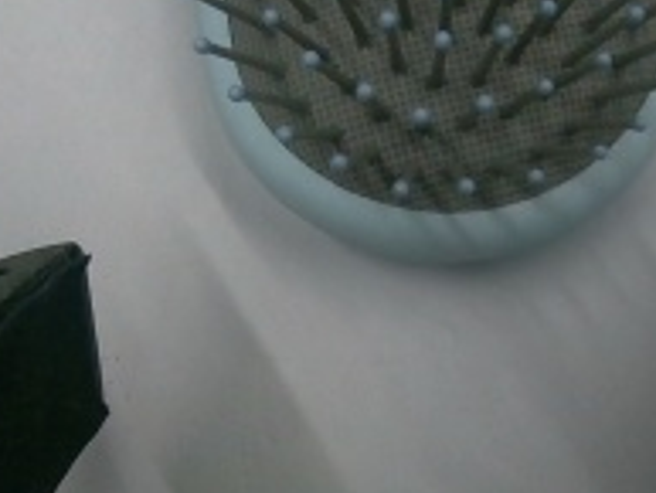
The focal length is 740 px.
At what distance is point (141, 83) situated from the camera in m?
0.125

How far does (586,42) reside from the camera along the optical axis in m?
0.093

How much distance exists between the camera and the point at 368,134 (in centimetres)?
9.6

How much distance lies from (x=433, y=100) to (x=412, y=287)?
0.101 ft

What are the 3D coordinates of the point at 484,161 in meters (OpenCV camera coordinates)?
(0.020, -0.011, 0.094)

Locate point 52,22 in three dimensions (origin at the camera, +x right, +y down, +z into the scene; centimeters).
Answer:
(-4.6, -3.8, 13.0)

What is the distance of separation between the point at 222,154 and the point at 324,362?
0.122 feet

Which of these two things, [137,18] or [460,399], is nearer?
[460,399]

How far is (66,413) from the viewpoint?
0.083 m

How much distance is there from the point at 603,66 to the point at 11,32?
0.097 meters

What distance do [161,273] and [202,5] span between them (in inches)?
1.60

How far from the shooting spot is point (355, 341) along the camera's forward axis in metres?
0.111

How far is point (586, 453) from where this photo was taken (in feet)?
0.339

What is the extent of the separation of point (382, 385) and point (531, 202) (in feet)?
0.116

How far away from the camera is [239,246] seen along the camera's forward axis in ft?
0.383

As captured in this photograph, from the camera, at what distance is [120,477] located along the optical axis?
11.1 cm

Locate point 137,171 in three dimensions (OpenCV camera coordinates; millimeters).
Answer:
(-30, -12, 121)

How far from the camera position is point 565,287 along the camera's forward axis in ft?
0.358

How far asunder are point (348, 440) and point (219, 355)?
2.3 cm

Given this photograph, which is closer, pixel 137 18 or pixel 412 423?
pixel 412 423
